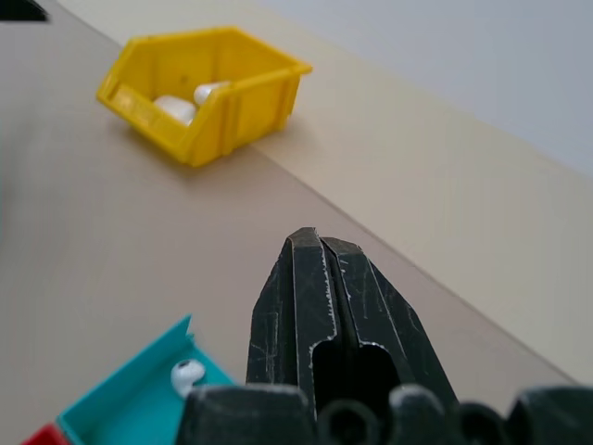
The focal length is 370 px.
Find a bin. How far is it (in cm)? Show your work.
Position in the image: (170, 64)
Edges: (122, 50), (277, 130)
Apparent span = sqrt((277 - 122)^2 + (130 - 50)^2) = 174 px
Actual span: about 17.1 cm
Distance from the camera = focal length * actual span / apparent span = 370 * 17.1 / 174 = 36.4 cm
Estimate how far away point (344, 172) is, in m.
0.392
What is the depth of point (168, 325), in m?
0.222
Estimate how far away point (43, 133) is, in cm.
32.5
